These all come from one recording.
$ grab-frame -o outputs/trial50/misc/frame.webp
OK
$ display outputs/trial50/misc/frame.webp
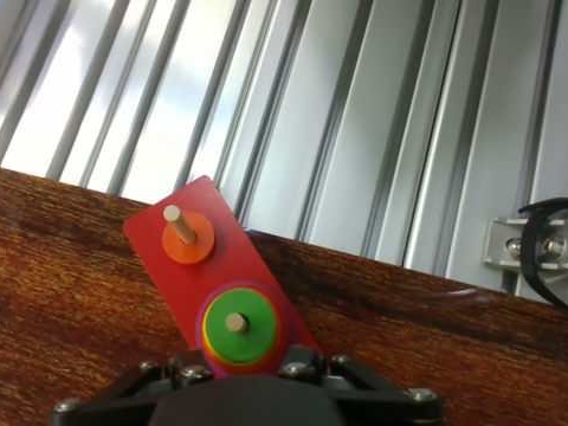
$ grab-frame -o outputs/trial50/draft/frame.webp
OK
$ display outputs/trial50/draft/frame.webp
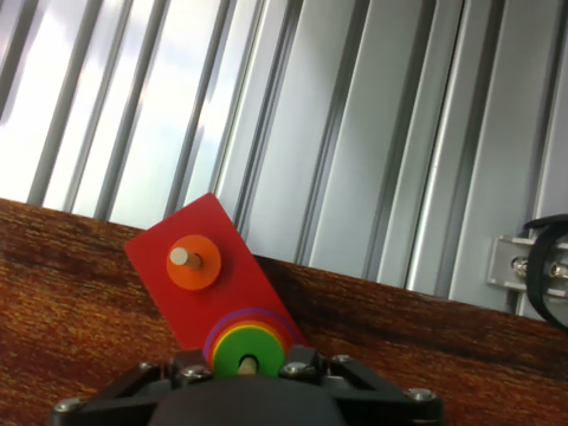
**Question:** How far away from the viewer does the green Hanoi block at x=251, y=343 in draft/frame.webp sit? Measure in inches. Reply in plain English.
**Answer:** 10.0 inches, roughly.

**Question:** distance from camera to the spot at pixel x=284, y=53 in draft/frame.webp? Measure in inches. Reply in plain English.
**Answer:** Maybe 12.7 inches.

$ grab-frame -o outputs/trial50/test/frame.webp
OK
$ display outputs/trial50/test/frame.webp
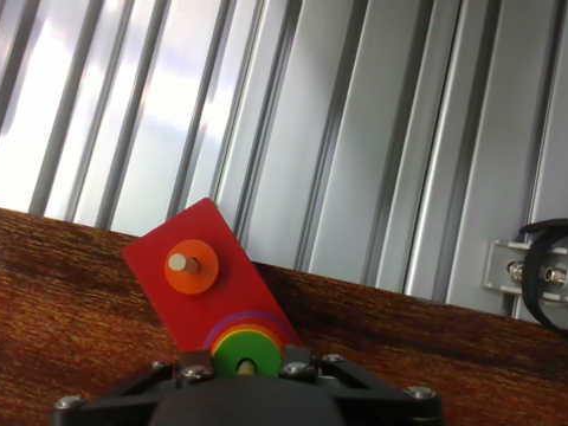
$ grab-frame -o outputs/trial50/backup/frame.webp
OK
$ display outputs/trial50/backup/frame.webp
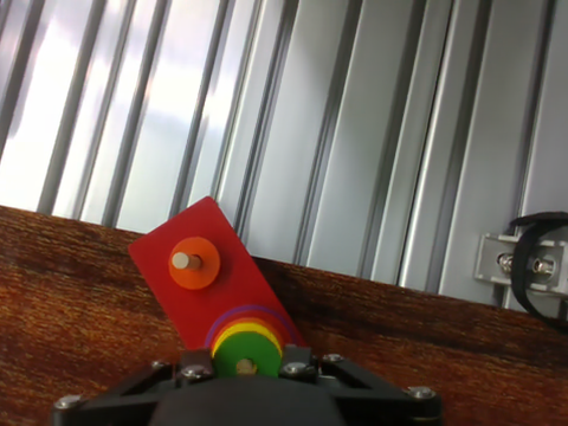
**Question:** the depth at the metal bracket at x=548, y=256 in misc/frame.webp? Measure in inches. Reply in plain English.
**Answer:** Around 11.7 inches.

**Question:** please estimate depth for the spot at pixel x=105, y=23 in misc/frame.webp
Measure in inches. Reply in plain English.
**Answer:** 14.0 inches, roughly.

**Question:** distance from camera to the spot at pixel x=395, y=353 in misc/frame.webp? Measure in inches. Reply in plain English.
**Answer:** About 11.9 inches.

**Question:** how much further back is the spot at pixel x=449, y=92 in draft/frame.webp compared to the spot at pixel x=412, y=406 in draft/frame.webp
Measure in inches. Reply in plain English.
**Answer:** The spot at pixel x=449, y=92 in draft/frame.webp is farther by 7.8 inches.

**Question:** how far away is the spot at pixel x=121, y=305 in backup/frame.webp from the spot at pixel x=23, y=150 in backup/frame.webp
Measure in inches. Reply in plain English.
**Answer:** I'd say 4.5 inches.

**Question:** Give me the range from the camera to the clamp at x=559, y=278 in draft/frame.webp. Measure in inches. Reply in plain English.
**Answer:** 11.2 inches.

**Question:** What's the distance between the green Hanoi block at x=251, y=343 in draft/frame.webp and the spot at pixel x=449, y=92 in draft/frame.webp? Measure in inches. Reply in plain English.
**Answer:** Somewhere around 7.4 inches.

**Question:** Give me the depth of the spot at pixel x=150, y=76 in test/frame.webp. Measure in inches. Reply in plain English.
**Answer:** The spot at pixel x=150, y=76 in test/frame.webp sits about 12.6 inches away.

